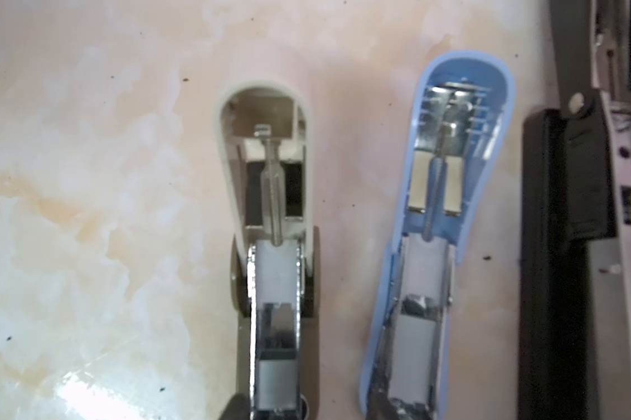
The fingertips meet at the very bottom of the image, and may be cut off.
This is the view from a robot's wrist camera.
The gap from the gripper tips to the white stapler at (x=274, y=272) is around 37 millimeters.
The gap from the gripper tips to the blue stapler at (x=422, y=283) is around 52 millimeters.
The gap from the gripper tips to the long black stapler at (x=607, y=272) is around 96 millimeters.
